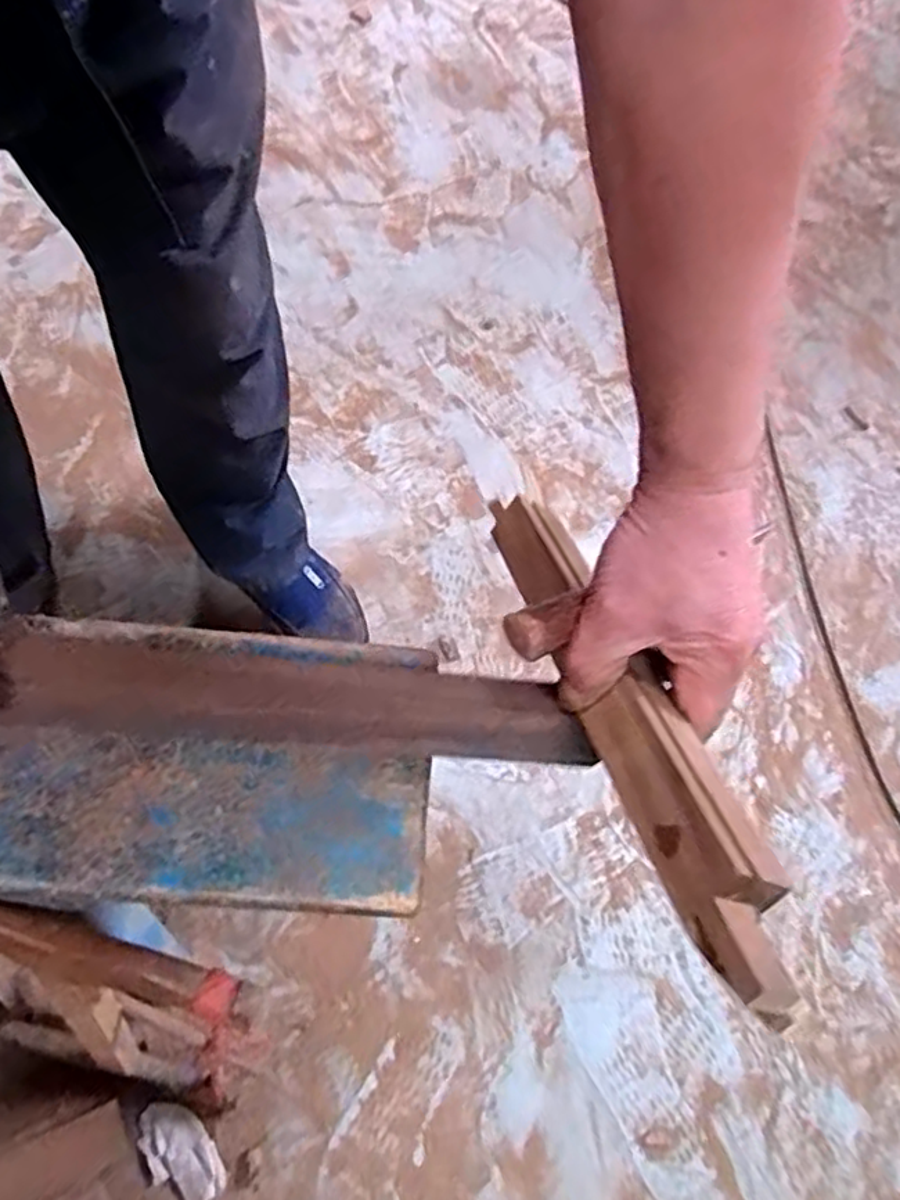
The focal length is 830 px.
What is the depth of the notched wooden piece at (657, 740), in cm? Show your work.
Edge pixels: (494, 502), (800, 1008)
Actual span ≈ 27.7 cm
Span in the image = √((800 − 494)² + (1008 − 502)²) = 591 px
Distance = focal length × actual span ÷ span in the image = 830 × 27.7 ÷ 591 = 38.9 cm
